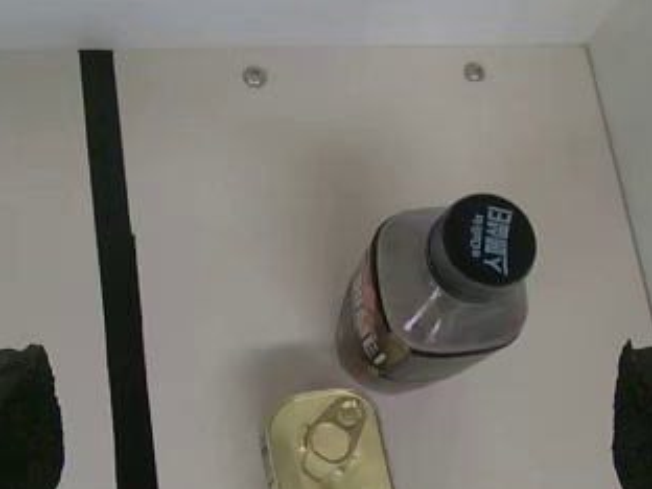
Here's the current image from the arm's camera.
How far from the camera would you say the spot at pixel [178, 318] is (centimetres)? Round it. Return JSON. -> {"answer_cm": 44}
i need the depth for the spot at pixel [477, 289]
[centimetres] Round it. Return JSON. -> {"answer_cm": 30}
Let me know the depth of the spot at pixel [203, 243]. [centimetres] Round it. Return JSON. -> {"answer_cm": 46}
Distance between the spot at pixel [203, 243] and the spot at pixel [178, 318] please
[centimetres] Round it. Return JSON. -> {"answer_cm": 4}
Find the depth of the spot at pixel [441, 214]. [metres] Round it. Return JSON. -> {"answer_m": 0.34}
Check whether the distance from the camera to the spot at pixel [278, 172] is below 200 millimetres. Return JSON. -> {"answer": false}
